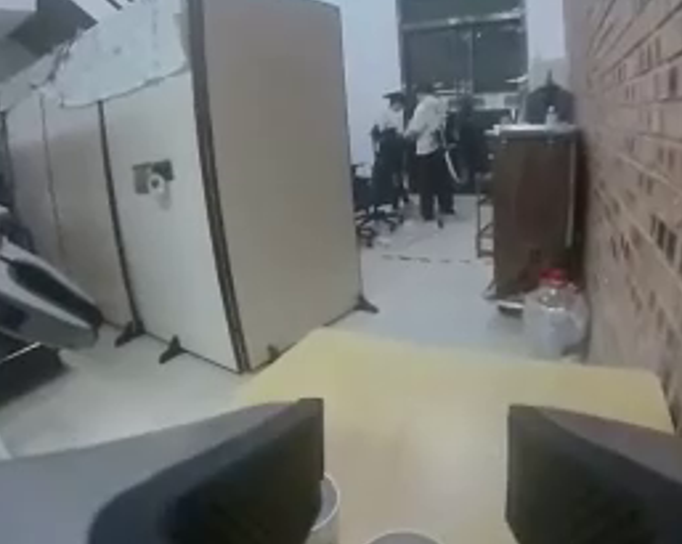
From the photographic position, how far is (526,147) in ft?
5.607

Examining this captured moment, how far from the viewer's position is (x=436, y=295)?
262.8 centimetres

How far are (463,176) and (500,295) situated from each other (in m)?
2.910

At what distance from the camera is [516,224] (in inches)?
73.03

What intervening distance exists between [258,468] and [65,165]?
307.1cm

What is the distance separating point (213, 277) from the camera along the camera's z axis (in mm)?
1839

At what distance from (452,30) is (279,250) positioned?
14.085 ft

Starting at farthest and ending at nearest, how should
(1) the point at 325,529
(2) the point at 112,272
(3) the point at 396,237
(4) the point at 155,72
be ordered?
(3) the point at 396,237 > (2) the point at 112,272 > (4) the point at 155,72 > (1) the point at 325,529

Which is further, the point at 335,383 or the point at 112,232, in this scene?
the point at 112,232

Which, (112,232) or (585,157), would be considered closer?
(585,157)

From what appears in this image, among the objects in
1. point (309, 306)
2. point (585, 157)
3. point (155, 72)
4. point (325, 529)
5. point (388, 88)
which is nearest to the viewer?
point (325, 529)

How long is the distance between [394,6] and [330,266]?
4197mm

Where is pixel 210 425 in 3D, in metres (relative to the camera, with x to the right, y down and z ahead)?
(-0.029, 0.034, 0.087)

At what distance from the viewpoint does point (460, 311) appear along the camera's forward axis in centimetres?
236.9

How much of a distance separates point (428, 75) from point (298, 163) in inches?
150.57

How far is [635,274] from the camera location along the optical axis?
0.685 meters

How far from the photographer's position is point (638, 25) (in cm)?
54.8

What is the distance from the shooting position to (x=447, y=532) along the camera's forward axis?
0.366 m

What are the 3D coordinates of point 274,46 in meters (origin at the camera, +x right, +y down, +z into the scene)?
(-0.345, -1.050, 1.728)

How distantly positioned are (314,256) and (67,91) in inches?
73.09

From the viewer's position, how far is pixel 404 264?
3252mm

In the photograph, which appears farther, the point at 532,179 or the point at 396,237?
the point at 396,237

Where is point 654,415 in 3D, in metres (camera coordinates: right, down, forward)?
(0.402, 0.207, 0.428)
